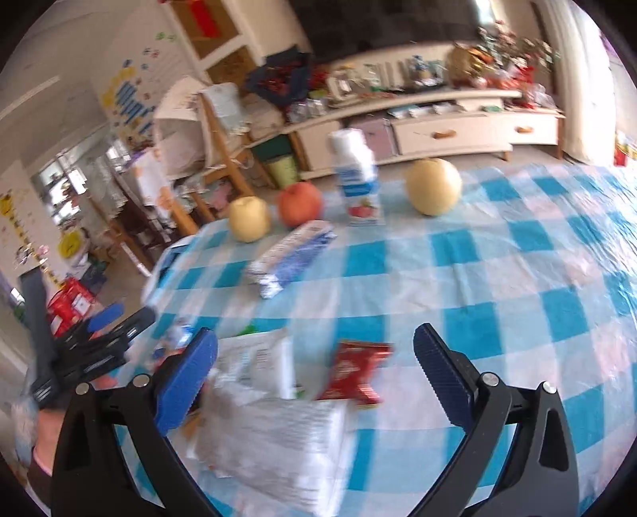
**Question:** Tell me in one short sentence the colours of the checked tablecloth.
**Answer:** The tablecloth is blue and white.

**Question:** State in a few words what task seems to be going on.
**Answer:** Picking up or sorting tabletop items

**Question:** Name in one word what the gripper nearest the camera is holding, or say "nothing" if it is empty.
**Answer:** Nothing

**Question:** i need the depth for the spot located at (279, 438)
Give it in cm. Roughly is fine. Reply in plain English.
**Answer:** The distance between the lens and the spot located at (279, 438) is 14cm.

